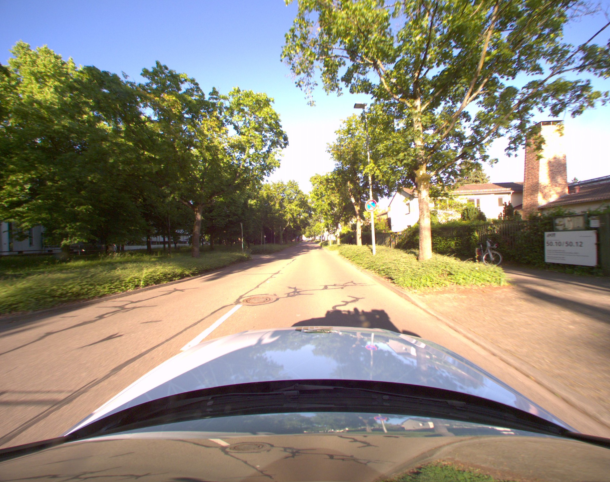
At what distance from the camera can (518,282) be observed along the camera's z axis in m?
6.07

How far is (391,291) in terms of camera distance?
6.51 meters

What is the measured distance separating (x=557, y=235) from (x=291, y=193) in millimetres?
44474

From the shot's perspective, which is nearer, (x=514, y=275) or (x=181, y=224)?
(x=514, y=275)

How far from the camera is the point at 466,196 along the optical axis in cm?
2846

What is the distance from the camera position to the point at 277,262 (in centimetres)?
1636

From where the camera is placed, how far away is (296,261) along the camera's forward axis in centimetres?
1629

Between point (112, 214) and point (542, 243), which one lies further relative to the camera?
point (112, 214)

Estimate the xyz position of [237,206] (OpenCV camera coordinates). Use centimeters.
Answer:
(-884, -455, 3088)

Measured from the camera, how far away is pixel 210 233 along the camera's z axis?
36924mm

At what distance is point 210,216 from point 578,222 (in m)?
30.6

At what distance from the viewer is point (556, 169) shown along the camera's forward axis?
24.4 m

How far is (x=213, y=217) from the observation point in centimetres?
3417

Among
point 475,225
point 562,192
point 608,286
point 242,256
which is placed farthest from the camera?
point 562,192

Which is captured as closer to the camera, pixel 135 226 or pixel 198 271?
pixel 198 271

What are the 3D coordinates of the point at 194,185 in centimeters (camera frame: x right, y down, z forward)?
(-632, -314, 1345)

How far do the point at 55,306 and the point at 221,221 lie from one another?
77.0 feet

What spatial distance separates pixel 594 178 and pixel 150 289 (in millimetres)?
40745

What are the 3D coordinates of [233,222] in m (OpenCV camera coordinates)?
(-9.77, -2.48, 32.05)

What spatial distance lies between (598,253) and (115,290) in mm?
14845

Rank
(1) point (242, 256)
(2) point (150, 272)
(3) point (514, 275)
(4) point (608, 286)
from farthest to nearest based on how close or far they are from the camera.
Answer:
(1) point (242, 256)
(2) point (150, 272)
(3) point (514, 275)
(4) point (608, 286)

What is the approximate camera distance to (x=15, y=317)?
19.6 feet

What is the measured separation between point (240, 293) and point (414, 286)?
4957 millimetres
